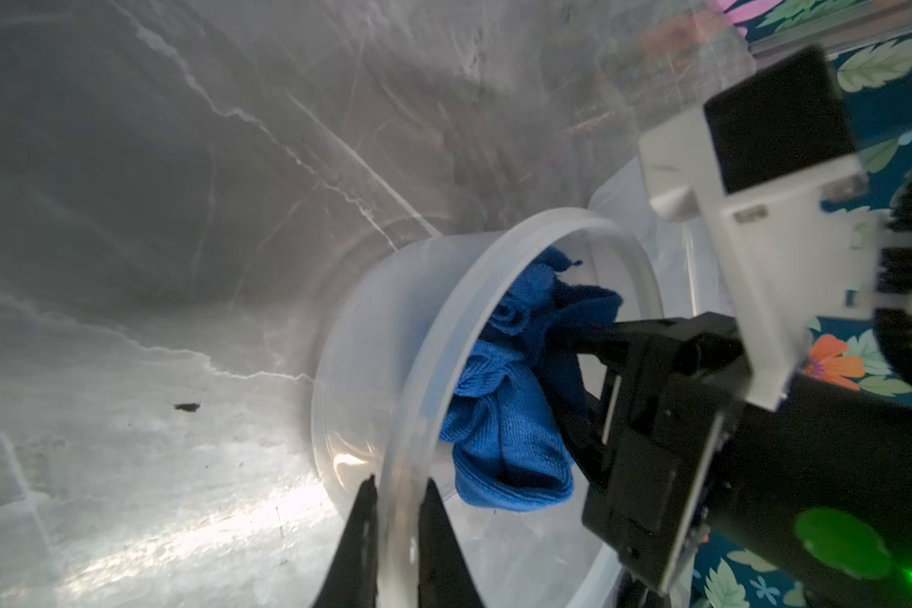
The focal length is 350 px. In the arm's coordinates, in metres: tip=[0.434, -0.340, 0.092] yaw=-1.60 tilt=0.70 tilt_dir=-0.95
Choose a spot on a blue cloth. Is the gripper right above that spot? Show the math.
Blue cloth: at (509, 451)
Going straight down, the gripper lands at: (315, 412)
Gap right in the picture ≈ 0.055 m
Gap up in the picture ≈ -0.007 m
Picture right, in the arm's axes = (cos(yaw), sin(yaw)) = (cos(-1.60), sin(-1.60)) = (-0.029, -1.000)
Picture up, in the arm's axes = (-sin(yaw), cos(yaw)) = (1.000, -0.029)
Move = gap right × picture right + gap up × picture up = 0.055 × (-0.029, -1.000) + (-0.007) × (1.000, -0.029) = (-0.009, -0.055) m
Target = tip + move = (0.434, -0.340) + (-0.009, -0.055) = (0.425, -0.395) m
Length of the move = √((-0.009)² + (-0.055)²) = 0.056 m
Lined up (within 0.02 m)? 0.056 ≥ 0.02, so no
